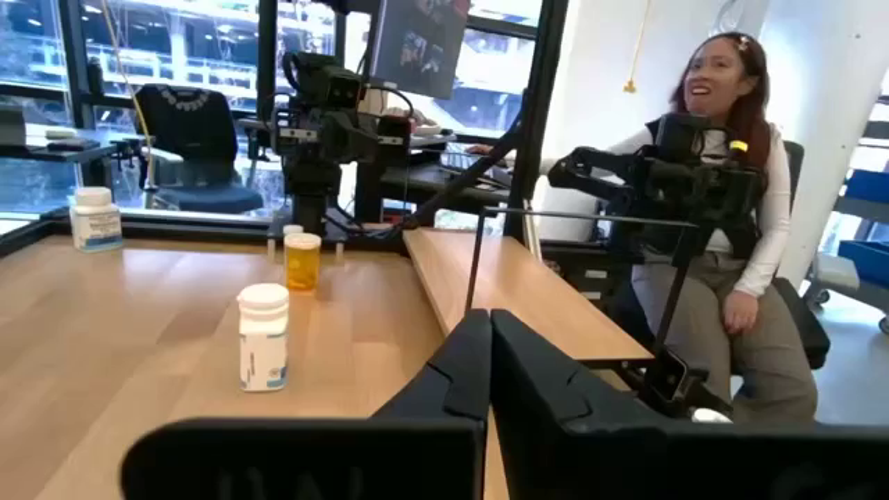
Operator: What's the camera's distance to the white bottle seen at x=264, y=299?
Robot: Approximately 37.0 centimeters
Operator: the white bottle seen at x=264, y=299, width
Robot: Approximately 3.6 centimeters
Operator: I'd like the real length of the white bottle seen at x=264, y=299, please.
Robot: Approximately 9.1 centimeters
